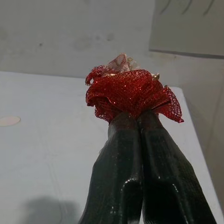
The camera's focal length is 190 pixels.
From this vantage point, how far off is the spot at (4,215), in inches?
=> 8.1 in
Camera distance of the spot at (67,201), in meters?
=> 0.221 m
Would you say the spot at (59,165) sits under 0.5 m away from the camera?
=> Yes
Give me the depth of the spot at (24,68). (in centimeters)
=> 86.1 cm
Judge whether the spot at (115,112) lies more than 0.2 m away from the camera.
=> No
